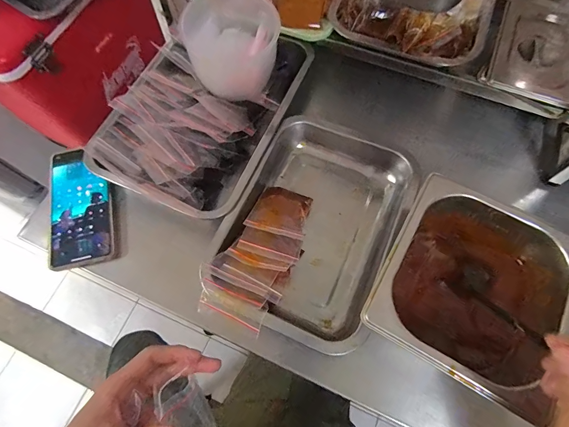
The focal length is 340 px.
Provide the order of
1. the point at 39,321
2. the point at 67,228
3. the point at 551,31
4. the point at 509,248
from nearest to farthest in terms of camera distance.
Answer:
the point at 509,248, the point at 67,228, the point at 551,31, the point at 39,321

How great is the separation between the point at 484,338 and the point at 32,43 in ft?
2.475

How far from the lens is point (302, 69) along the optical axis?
466 millimetres

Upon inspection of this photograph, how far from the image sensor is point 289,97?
0.451 meters

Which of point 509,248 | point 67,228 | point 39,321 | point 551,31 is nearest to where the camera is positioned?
point 509,248

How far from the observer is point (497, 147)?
535mm

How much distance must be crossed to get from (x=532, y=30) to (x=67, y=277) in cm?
141.3

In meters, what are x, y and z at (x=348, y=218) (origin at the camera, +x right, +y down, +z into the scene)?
(0.082, 0.006, 0.433)

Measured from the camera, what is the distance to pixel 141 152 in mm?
389

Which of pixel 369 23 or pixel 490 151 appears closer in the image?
pixel 369 23

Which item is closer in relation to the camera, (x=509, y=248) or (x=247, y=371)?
(x=509, y=248)

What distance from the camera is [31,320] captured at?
3.730ft

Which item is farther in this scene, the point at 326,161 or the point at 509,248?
the point at 326,161

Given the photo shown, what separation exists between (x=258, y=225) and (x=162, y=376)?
17.6cm

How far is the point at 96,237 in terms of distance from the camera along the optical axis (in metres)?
0.414

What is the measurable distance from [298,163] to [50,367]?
1250mm

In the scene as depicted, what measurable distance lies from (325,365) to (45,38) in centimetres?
69.0

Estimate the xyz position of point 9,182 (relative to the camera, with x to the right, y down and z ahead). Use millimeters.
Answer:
(-1179, -135, 1439)

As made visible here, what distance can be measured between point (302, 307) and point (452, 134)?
406mm

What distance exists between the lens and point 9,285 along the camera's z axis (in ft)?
4.827

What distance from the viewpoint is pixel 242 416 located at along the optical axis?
0.486 meters

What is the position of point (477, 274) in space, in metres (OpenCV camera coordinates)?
(0.206, 0.065, 0.363)

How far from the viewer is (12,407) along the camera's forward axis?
1122 millimetres
